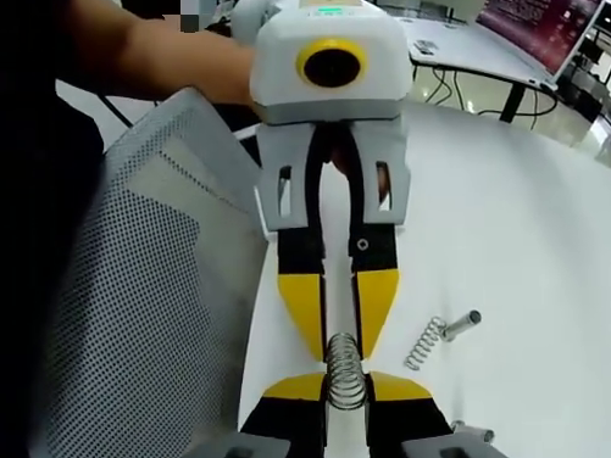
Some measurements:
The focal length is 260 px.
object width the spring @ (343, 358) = 0.018 meters
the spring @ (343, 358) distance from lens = 0.122 meters
